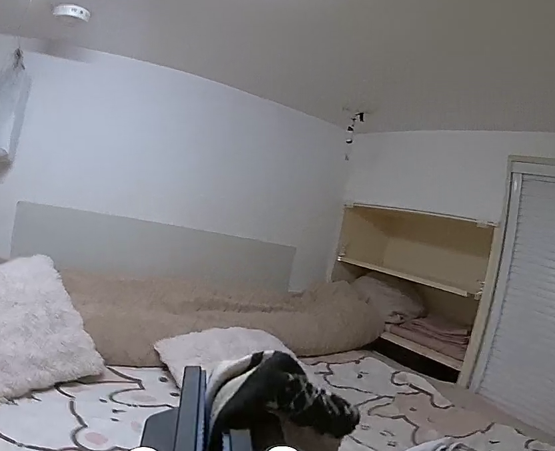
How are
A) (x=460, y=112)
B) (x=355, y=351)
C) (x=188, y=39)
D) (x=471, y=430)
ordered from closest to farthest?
(x=471, y=430) → (x=188, y=39) → (x=460, y=112) → (x=355, y=351)

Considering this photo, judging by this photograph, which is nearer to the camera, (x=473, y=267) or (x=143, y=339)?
(x=143, y=339)

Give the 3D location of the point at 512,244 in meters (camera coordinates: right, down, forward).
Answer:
(0.834, 0.042, 1.273)

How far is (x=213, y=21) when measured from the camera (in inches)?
40.59

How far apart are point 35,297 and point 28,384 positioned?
0.228 meters

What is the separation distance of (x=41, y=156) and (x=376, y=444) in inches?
52.87

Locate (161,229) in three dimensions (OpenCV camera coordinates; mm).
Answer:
(-423, 10, 1464)

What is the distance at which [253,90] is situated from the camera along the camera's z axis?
1.597 m

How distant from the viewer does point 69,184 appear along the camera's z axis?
1260 mm

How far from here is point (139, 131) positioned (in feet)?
4.567

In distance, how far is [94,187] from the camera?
1.313 metres

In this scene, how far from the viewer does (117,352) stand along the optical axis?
3.462ft

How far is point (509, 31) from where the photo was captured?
0.740 meters

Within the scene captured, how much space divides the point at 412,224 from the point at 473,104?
0.866 m

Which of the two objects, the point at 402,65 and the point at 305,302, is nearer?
the point at 402,65

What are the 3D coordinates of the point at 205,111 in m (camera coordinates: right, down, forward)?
(-0.266, -0.449, 1.536)

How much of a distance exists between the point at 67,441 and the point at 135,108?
3.713 feet

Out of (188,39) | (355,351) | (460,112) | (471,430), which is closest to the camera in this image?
(471,430)

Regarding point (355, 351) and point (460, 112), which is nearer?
point (460, 112)

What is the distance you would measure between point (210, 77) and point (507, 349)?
146.3cm

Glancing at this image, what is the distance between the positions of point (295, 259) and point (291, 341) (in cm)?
48.8

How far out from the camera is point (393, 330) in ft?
5.462

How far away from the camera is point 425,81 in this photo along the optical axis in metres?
1.179
